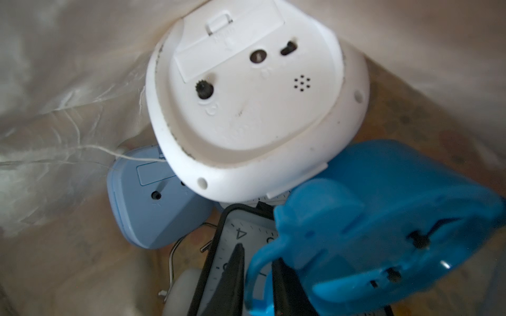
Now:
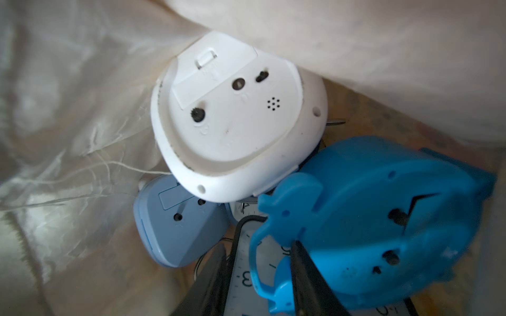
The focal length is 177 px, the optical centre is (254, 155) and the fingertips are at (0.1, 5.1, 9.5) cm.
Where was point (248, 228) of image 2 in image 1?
[234, 217]
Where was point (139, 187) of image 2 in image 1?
[115, 156]
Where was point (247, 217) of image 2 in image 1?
[235, 205]
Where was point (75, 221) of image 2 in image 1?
[31, 187]
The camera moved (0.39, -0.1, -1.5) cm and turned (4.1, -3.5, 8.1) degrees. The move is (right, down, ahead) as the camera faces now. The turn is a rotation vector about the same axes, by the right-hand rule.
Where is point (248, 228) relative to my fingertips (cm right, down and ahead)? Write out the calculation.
In image 1: (234, 217)
Lens distortion: small
Corrected for the turn = (234, 217) rotated by (-4.1, 3.5, -8.1) degrees = (254, 233)
Disparity in x = 254 - 248 = 6 px, too small to triangulate
Depth by eye ≈ 15.8 cm
Right of the camera ≈ -0.6 cm
Down from the camera ≈ 6.1 cm
From the fingertips = (right, down, depth) - fingertips = (-0.6, 6.1, 15.8) - (0.1, 5.1, 9.5) = (-0.7, 1.0, 6.3) cm
Is that point where the fingertips would close? no
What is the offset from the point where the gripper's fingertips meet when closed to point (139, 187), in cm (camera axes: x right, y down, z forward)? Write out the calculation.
In image 1: (115, 156)
Lens distortion: small
Corrected for the turn = (115, 156) rotated by (-4.1, 3.5, -8.1) degrees = (133, 186)
Disparity in x = 133 - 139 = -6 px, too small to triangulate
Depth by eye ≈ 18.3 cm
Right of the camera ≈ -11.9 cm
Down from the camera ≈ 3.1 cm
From the fingertips = (right, down, depth) - fingertips = (-11.9, 3.1, 18.3) - (0.1, 5.1, 9.5) = (-12.0, -2.0, 8.8) cm
Is that point where the fingertips would close? no
